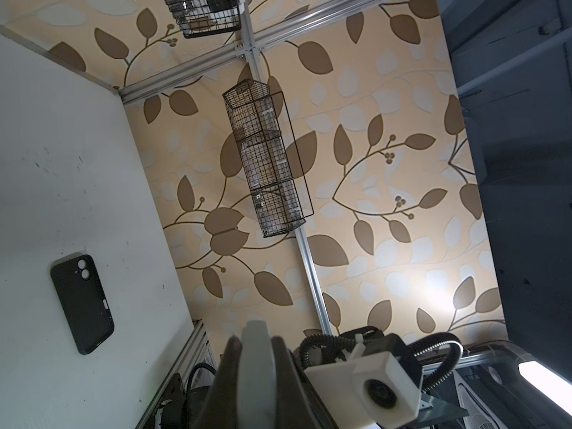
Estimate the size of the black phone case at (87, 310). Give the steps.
Actual span ≈ 15.0 cm
Edges: (69, 260), (99, 344)
Span in the image = √((99 - 69)² + (344 - 260)²) = 89 px
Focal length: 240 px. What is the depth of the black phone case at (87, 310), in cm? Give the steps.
Depth = focal length · actual span / span in the image = 240 · 15.0 / 89 = 40.4 cm
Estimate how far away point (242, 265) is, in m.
0.798
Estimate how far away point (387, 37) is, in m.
0.673
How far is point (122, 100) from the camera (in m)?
0.744
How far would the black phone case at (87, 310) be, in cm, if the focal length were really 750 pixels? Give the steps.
Depth = focal length · actual span / span in the image = 750 · 15.0 / 89 = 126.4 cm
